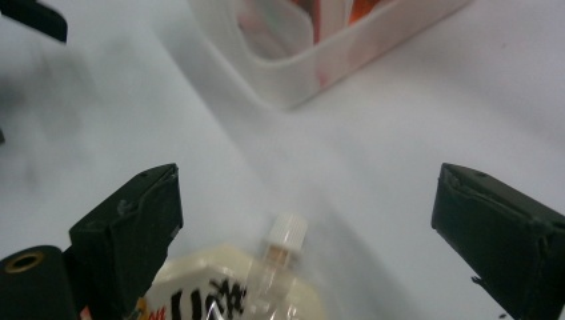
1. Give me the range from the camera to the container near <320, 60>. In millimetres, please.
176
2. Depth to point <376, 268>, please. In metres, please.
0.147
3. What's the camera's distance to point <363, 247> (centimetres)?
15.3
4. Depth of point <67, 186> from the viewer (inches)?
7.7
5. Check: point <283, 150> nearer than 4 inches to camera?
no
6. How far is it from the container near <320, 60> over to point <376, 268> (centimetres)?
12.2
